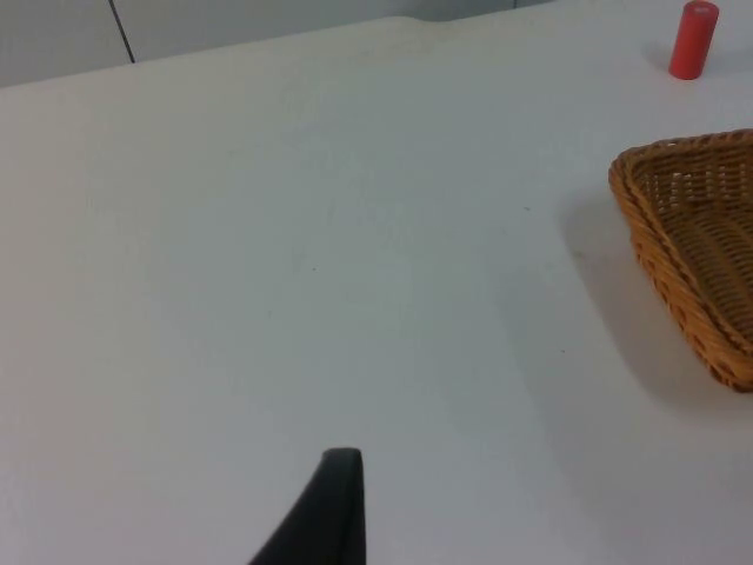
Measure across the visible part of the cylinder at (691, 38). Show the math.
Physical size ~ 2.9 cm
Edges: (677, 35), (710, 44)
Size in pixels = sqrt((710 - 677)**2 + (44 - 35)**2) = 34 px
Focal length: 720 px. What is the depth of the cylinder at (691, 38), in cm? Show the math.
Depth = focal length * physical size / size in pixels = 720 * 2.9 / 34 = 61.4 cm
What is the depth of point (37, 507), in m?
0.43
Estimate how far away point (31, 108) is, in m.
0.71
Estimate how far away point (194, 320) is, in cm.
51.9
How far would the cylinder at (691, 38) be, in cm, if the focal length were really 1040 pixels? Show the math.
Depth = focal length * physical size / size in pixels = 1040 * 2.9 / 34 = 88.7 cm
